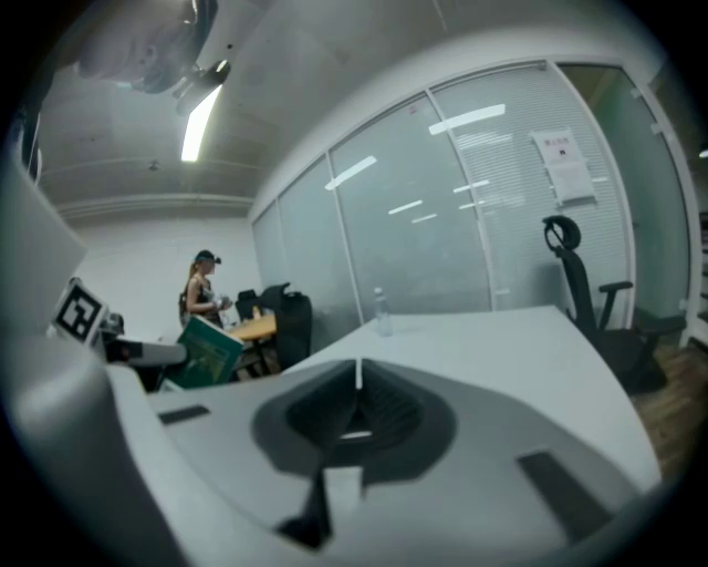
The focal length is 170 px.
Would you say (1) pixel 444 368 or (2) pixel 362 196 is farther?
(2) pixel 362 196

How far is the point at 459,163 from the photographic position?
88.0cm

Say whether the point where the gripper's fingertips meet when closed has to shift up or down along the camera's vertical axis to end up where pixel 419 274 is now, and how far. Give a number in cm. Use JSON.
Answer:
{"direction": "up", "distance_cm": 8.5}

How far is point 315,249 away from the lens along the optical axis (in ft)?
5.958

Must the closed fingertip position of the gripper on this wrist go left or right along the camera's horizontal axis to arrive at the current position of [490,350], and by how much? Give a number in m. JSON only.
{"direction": "right", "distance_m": 0.426}

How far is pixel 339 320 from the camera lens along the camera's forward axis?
1.758 metres

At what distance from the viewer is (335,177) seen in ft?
4.928

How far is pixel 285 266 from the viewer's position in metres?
2.250

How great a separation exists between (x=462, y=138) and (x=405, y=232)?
0.790 meters

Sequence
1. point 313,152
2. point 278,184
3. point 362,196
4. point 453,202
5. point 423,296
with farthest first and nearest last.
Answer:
point 278,184, point 313,152, point 362,196, point 423,296, point 453,202

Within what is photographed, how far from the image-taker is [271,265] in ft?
8.300

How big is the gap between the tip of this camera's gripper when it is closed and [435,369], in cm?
46.0

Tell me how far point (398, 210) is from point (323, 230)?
841 mm

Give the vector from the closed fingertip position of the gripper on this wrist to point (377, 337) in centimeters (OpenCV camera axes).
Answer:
(9.8, 22.9, 66.8)

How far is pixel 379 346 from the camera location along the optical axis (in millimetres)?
679

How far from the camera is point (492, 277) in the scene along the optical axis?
89.1 cm

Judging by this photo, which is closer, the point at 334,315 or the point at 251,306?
the point at 334,315

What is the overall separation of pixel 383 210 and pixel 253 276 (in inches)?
109.59

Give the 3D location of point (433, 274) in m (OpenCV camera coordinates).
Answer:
(0.524, -0.031, 1.123)

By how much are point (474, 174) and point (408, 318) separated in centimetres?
101.0

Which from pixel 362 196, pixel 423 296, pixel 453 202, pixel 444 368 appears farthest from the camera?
pixel 362 196

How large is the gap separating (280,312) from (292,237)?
132.4 cm

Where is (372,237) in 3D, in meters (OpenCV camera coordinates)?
(0.111, -0.342, 1.367)

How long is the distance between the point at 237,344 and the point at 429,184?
1.302 m

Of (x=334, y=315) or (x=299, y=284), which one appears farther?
(x=299, y=284)

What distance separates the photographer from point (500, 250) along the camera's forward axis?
33.15 inches

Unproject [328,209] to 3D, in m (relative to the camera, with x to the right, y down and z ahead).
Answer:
(-0.315, -0.701, 1.620)
